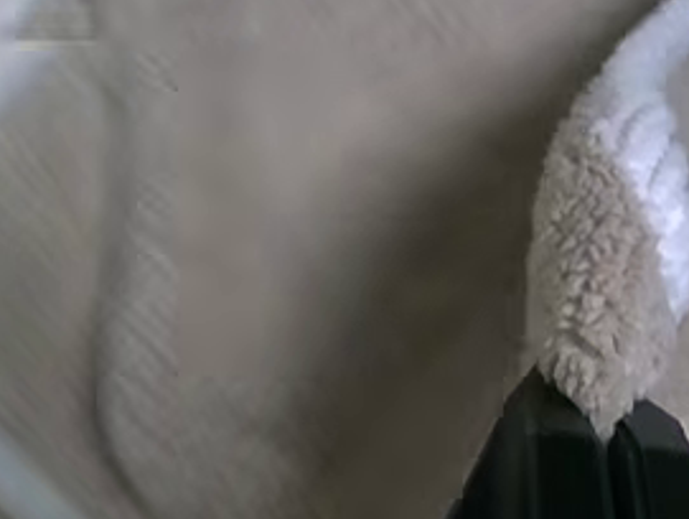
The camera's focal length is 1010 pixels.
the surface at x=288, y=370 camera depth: 19.0 cm.
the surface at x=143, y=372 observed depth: 18.5 cm.
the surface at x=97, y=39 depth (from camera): 20.3 cm.
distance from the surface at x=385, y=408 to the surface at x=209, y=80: 7.2 cm.
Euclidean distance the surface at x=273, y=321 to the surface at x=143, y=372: 2.5 cm.
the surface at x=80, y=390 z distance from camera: 18.2 cm.
